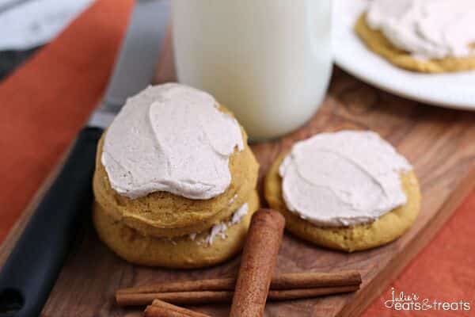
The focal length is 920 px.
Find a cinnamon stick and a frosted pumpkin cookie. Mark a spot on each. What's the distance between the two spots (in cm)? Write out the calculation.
Cinnamon stick: at (225, 296), depth: about 33.0 cm
Frosted pumpkin cookie: at (173, 163), depth: about 32.1 cm
Gap across the image: about 5.1 cm
Depth gap = 33.0 - 32.1 = 0.9 cm
Distance = sqrt(gap across the image^2 + depth gap^2) = sqrt(5.1^2 + 0.9^2) = 5.2 cm
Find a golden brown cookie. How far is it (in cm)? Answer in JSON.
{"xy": [173, 246], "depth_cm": 33.9}
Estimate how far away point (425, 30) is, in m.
0.42
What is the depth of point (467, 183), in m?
0.38
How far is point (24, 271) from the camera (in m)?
0.33
